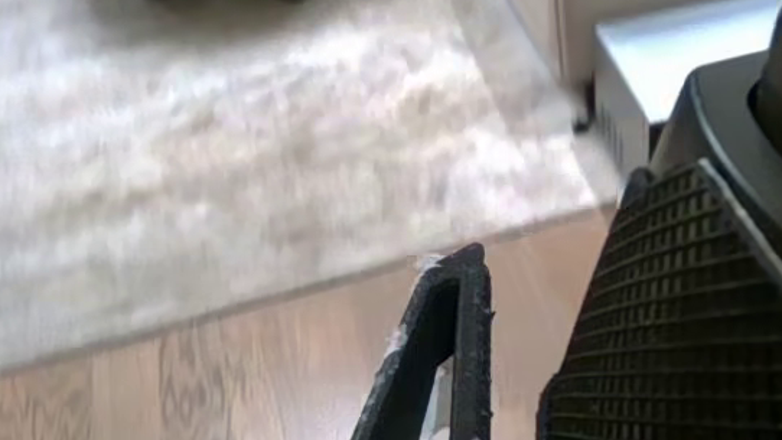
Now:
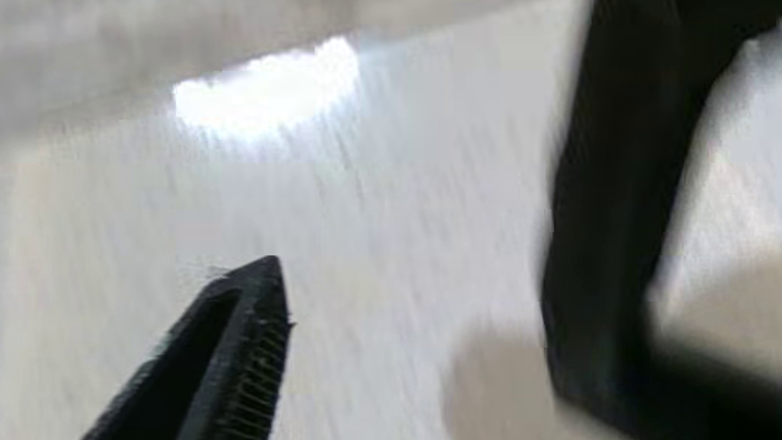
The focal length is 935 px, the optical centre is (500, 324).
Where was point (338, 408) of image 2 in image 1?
out of view
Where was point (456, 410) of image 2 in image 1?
out of view
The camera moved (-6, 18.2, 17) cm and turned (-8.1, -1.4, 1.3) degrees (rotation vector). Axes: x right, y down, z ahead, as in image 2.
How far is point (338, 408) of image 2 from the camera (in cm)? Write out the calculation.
Same point in image 1: out of view, so can't triangulate
Depth ≈ 27.3 cm
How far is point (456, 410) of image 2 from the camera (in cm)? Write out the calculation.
Same point in image 1: out of view, so can't triangulate
Depth ≈ 26.9 cm
